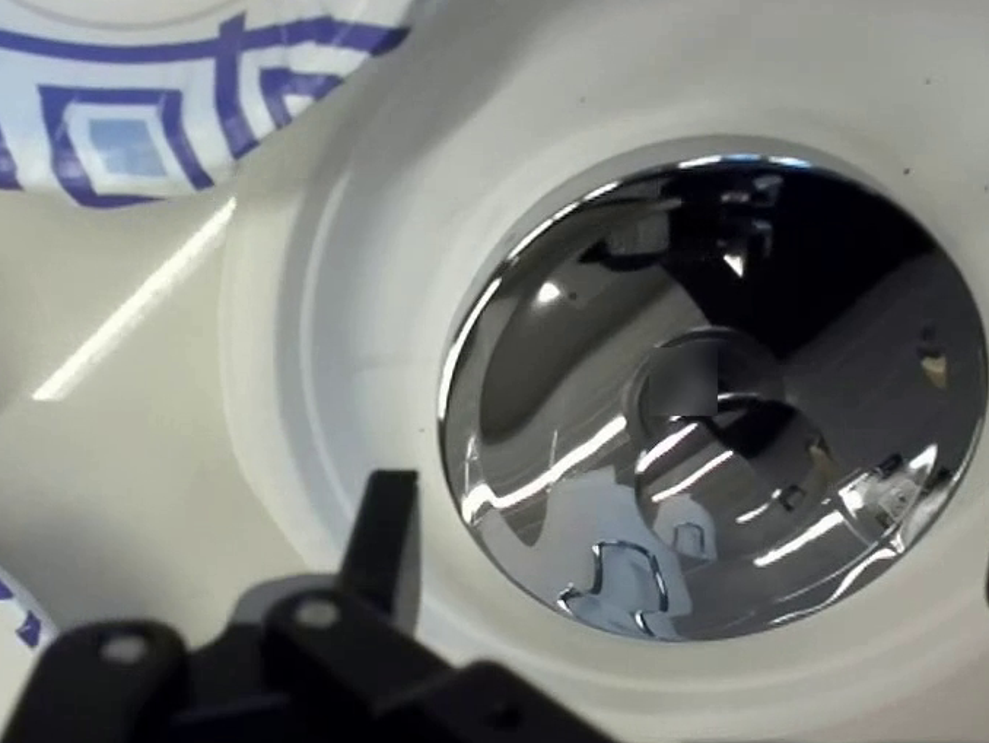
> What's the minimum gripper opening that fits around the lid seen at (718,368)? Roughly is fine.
Approximately 13 centimeters.
